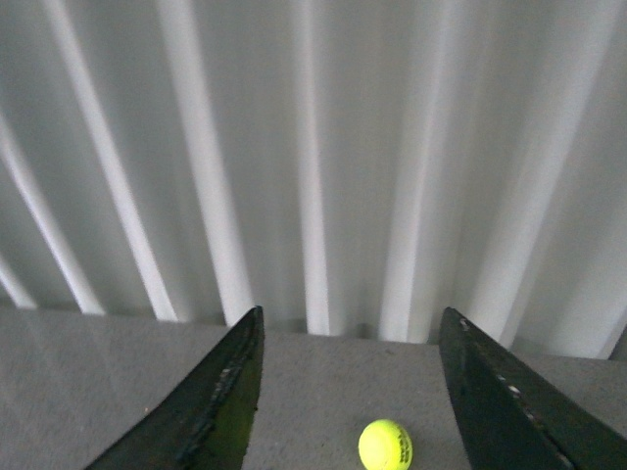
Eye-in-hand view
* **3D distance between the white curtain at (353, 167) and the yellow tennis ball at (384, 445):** 34.0 centimeters
